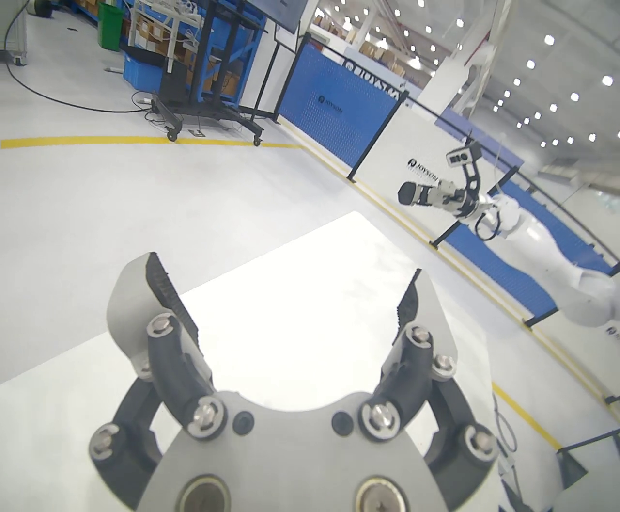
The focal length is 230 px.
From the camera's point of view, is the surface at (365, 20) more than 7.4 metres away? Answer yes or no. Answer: No
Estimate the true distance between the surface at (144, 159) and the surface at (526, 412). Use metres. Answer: Approx. 3.26 metres
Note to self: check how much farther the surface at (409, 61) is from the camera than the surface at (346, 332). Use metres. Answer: Approx. 4.09 metres
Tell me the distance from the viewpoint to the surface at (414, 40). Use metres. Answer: Approx. 4.43 metres
